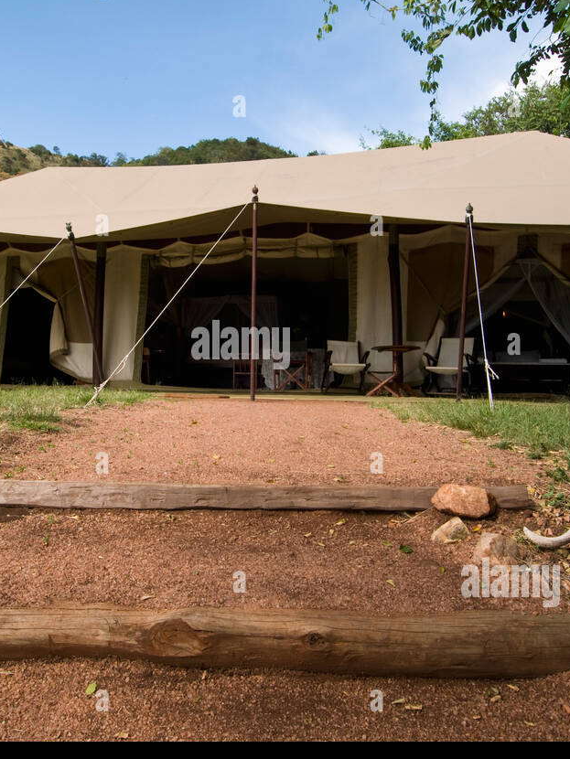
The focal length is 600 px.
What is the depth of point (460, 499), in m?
2.89
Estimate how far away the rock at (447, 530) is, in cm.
276.2
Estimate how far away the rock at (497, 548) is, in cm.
260.4
